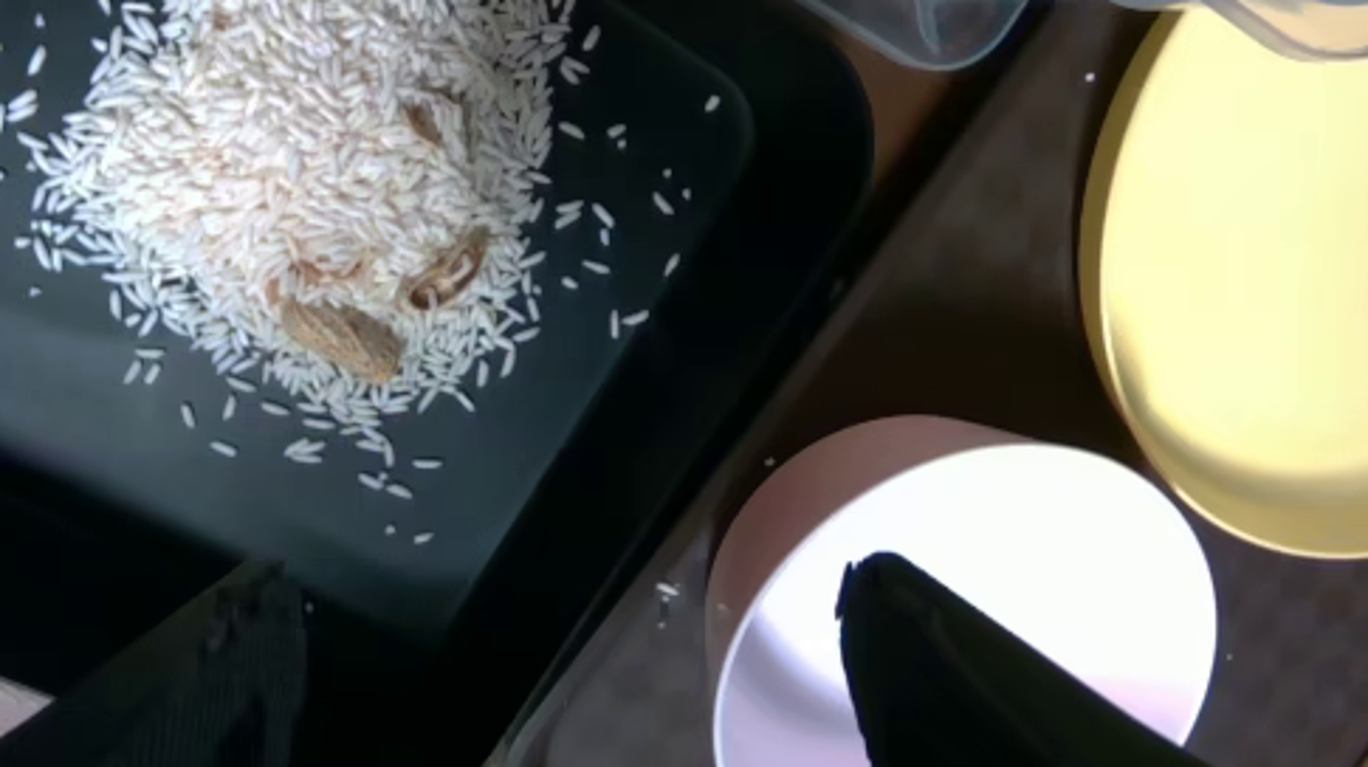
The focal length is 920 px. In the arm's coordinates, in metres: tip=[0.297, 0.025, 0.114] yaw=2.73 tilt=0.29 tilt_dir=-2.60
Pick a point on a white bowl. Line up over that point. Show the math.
White bowl: at (1030, 523)
Spot straight below the gripper: (474, 312)
Error right in the image ≈ 0.136 m
Error up in the image ≈ -0.055 m
Image right, in the arm's axes = (cos(yaw), sin(yaw)) = (cos(2.73), sin(2.73)) = (-0.916, 0.400)
Image up, in the arm's axes = (-sin(yaw), cos(yaw)) = (-0.400, -0.916)
Move = error right × image right + error up × image up = 0.136 × (-0.916, 0.400) + (-0.055) × (-0.400, -0.916) = (-0.103, 0.105) m
New position = tip + move = (0.297, 0.025) + (-0.103, 0.105) = (0.194, 0.130) m
Length of the move = √((-0.103)² + 0.105²) = 0.147 m
Lined up to begin with (within 0.02 m)? 0.147 ≥ 0.02, so no
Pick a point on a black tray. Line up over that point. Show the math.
Black tray: at (4, 531)
Spot straight below the gripper: (474, 312)
Error right in the image ≈ -0.106 m
Error up in the image ≈ -0.047 m
Image right, in the arm's axes = (cos(yaw), sin(yaw)) = (cos(2.73), sin(2.73)) = (-0.916, 0.400)
Image up, in the arm's axes = (-sin(yaw), cos(yaw)) = (-0.400, -0.916)
Move = error right × image right + error up × image up = -0.106 × (-0.916, 0.400) + (-0.047) × (-0.400, -0.916) = (0.116, 0.001) m
New position = tip + move = (0.297, 0.025) + (0.116, 0.001) = (0.413, 0.026) m
Length of the move = √(0.116² + 0.001²) = 0.116 m
Lined up to begin with (within 0.02 m)? 0.116 ≥ 0.02, so no
